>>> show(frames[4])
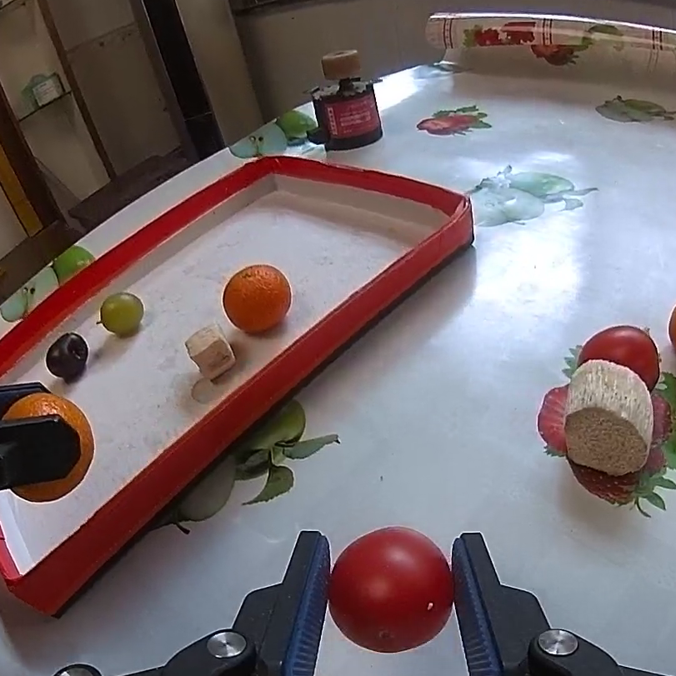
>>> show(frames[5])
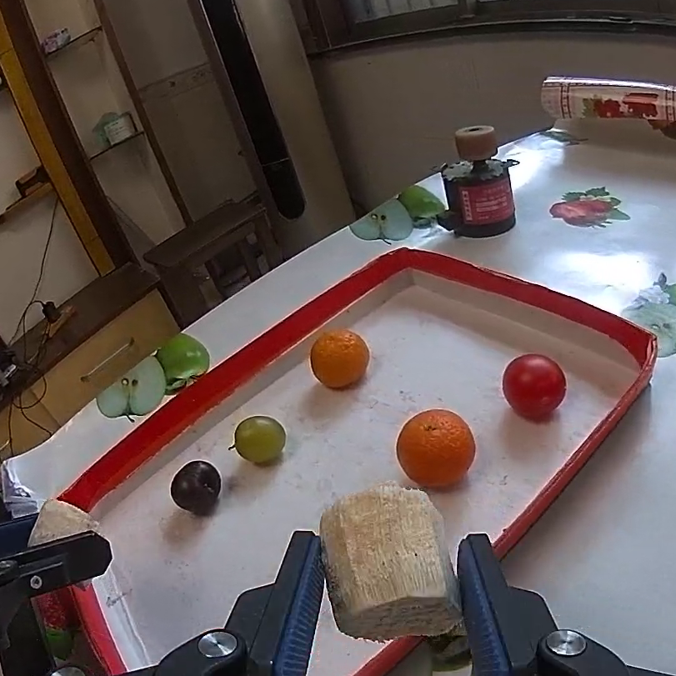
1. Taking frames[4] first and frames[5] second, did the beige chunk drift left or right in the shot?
left
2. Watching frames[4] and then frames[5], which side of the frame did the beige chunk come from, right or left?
right
